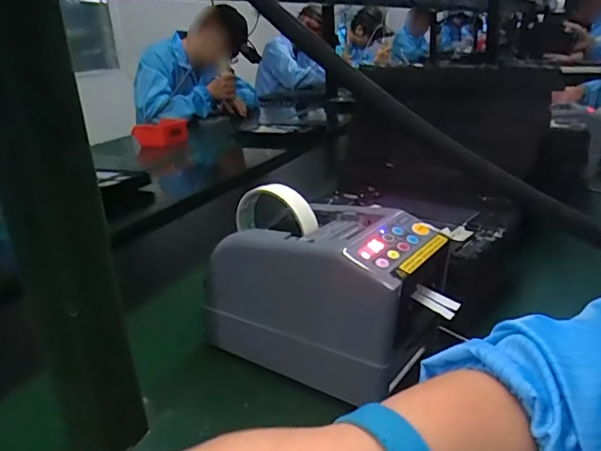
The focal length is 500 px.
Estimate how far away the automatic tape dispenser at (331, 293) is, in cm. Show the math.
Edges: (235, 214), (458, 309)
Actual size ≈ 20.9 cm
Apparent size = √((458 - 235)² + (309 - 214)²) = 242 px
Depth = focal length · actual size / apparent size = 500 · 20.9 / 242 = 43.2 cm
